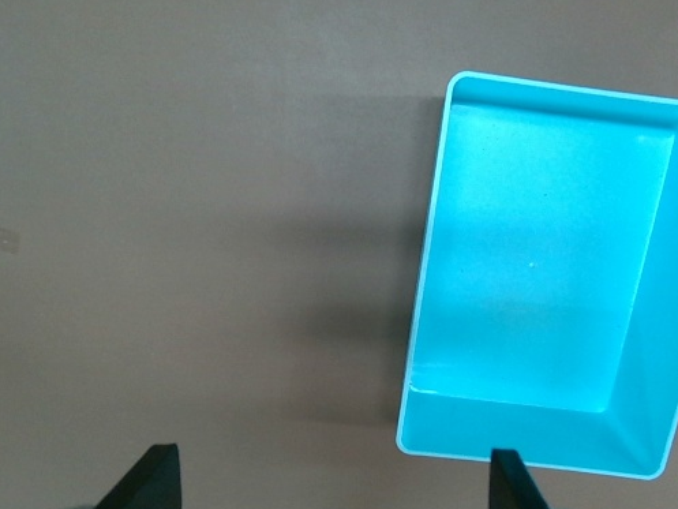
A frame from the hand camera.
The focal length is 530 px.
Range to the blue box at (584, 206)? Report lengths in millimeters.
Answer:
510 millimetres
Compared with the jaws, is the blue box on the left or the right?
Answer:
right
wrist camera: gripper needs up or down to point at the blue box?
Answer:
up
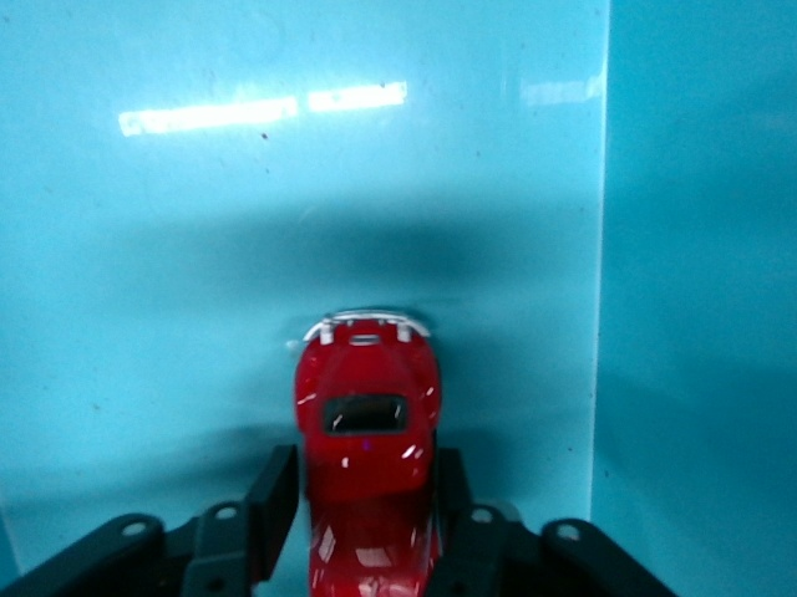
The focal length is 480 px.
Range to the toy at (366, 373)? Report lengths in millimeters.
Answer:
144 millimetres
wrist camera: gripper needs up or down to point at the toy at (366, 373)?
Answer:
up
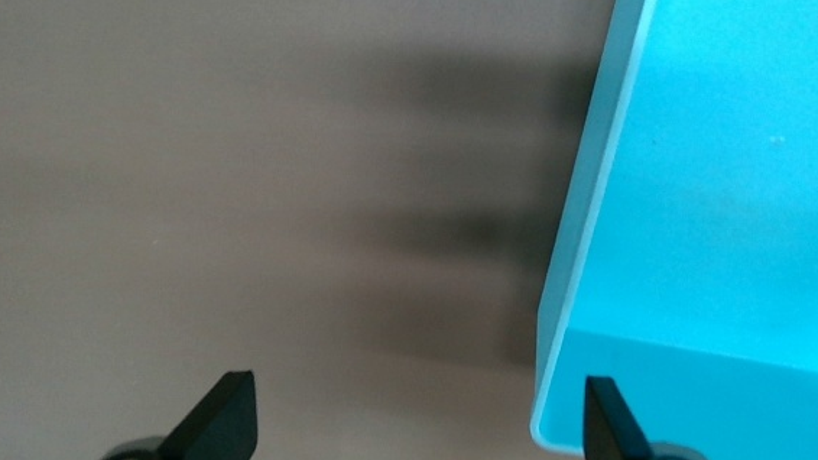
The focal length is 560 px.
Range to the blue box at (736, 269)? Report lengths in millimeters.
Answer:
355 millimetres
